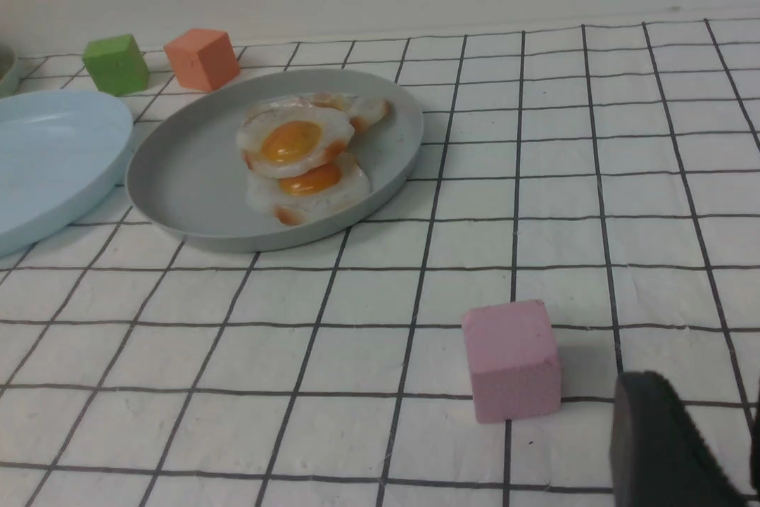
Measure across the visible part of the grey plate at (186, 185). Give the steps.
True span ~ 18.3 cm
Opposite edges: (131, 200), (422, 122)
Span in the image = sqrt((422 - 131)**2 + (200 - 122)**2) = 301 px
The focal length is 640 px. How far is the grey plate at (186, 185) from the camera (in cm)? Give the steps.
Distance from the camera = focal length * true span / span in the image = 640 * 18.3 / 301 = 38.9 cm
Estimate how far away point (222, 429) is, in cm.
27.9
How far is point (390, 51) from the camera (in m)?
0.53
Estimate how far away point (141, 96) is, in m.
0.52
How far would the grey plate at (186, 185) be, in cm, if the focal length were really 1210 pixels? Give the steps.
Distance from the camera = focal length * true span / span in the image = 1210 * 18.3 / 301 = 73.6 cm
